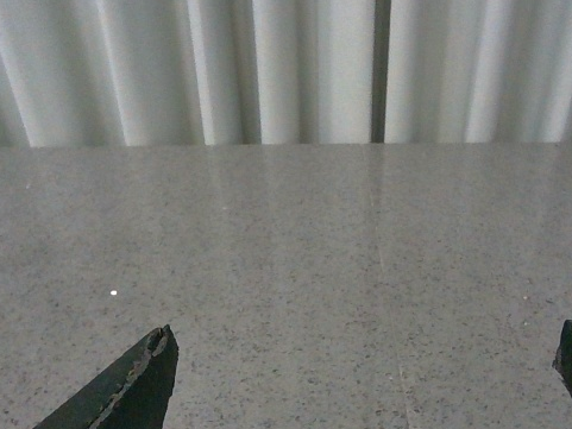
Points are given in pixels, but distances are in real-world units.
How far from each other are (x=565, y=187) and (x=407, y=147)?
20.6cm

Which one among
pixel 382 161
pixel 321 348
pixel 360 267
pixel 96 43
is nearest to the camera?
pixel 321 348

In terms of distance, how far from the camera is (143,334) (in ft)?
1.128

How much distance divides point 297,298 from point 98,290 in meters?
0.164

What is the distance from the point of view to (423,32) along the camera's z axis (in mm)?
622

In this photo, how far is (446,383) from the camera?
288mm

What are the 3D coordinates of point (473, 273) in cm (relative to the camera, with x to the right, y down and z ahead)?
(15.9, 5.0, 38.9)

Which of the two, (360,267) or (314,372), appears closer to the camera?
(314,372)

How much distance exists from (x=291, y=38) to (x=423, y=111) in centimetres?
21.3

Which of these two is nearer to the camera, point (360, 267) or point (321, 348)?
point (321, 348)

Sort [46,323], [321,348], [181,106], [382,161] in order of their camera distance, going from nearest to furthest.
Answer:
1. [321,348]
2. [46,323]
3. [382,161]
4. [181,106]

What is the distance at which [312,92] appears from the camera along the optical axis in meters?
0.691

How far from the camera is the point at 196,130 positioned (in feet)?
2.442

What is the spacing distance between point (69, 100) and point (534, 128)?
0.688 m

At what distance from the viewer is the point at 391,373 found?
29.8 centimetres

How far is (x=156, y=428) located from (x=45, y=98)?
2.363 ft

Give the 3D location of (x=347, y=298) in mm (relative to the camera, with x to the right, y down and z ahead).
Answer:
(49, 66, 368)

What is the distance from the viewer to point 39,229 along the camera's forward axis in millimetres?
488

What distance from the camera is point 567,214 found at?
473 mm

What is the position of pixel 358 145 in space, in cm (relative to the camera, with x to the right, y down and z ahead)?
(10.3, -9.7, 66.6)

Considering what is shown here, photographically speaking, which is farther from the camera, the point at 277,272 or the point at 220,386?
the point at 277,272

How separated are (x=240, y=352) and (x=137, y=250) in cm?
17.5

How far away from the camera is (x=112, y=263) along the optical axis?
0.428m
